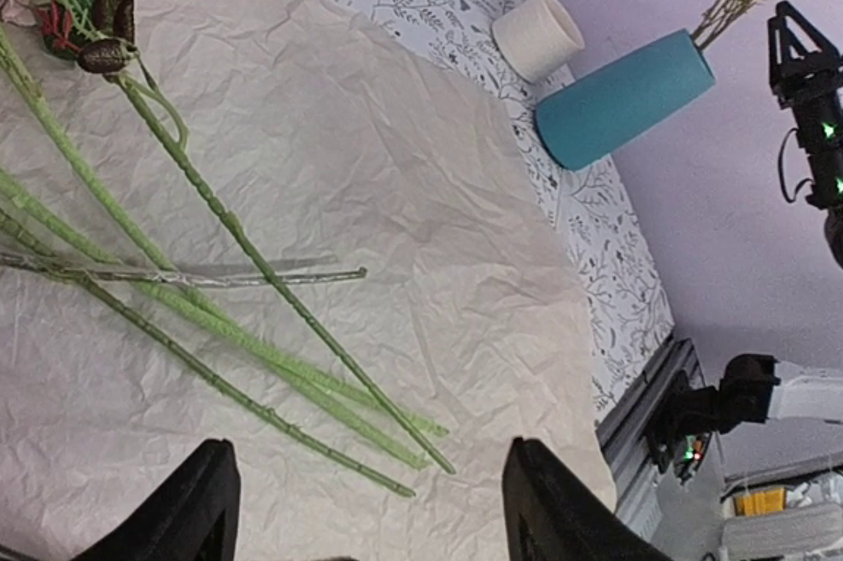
Operator: If the stem @ (x=125, y=81) were pushed directly away from the centre of the photo, which way would it move in the image, right or left?
Robot: left
Operator: Would you need to add to the stem @ (x=125, y=81)'s x-coordinate to reach the centre's x?
Robot: yes
